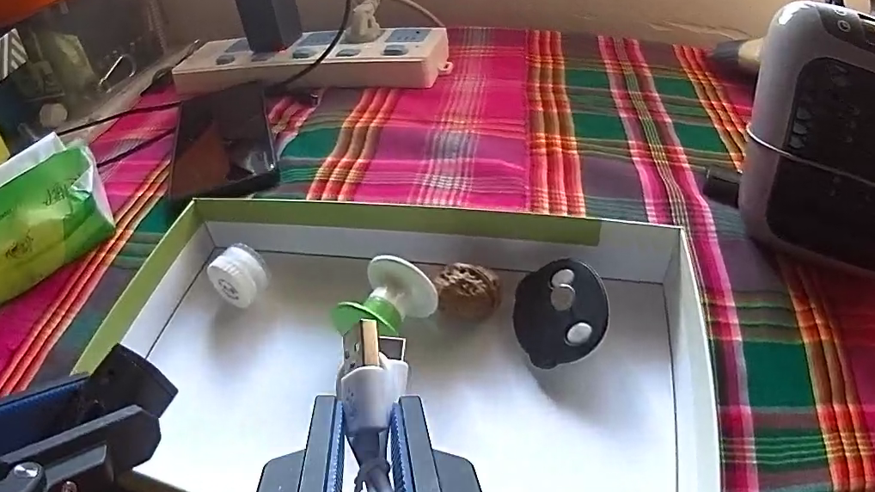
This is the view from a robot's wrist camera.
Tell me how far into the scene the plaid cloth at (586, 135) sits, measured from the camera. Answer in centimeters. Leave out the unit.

31.6

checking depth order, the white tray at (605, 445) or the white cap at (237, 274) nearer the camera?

white tray

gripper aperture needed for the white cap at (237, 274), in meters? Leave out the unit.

0.026

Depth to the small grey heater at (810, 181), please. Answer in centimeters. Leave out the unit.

17.7

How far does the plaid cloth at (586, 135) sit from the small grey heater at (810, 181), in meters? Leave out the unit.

0.160

